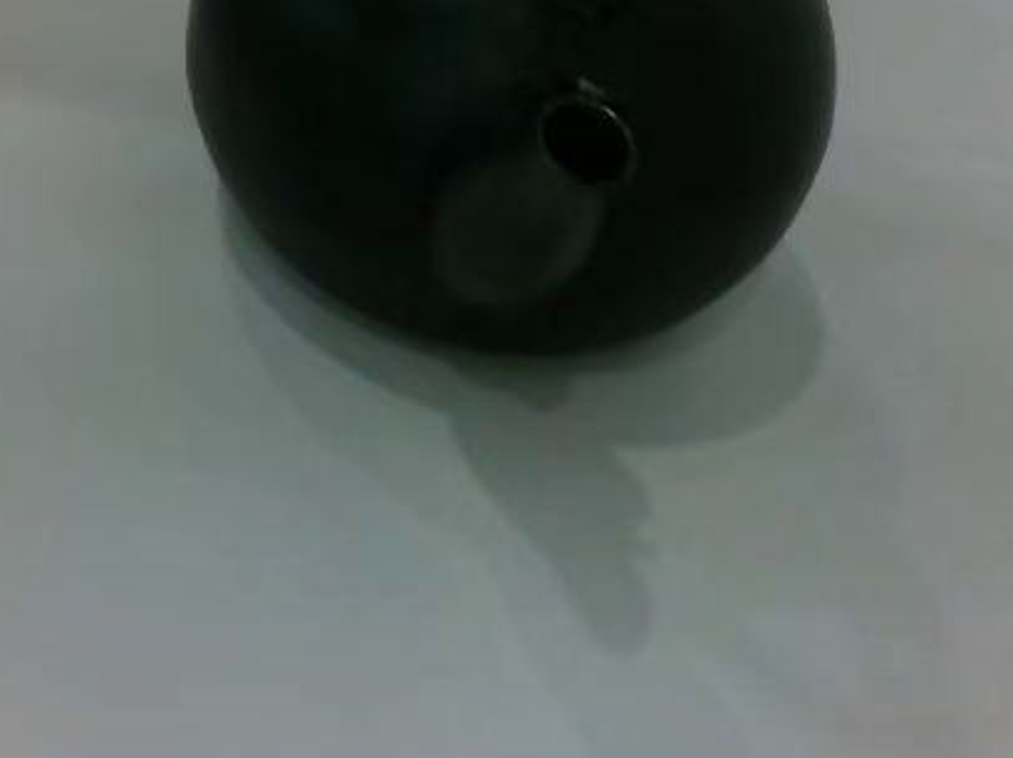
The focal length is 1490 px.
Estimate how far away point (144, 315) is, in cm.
28.3
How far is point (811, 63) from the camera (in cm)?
28.0
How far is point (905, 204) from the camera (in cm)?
38.3
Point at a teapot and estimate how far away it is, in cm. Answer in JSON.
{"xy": [372, 68], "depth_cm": 25.6}
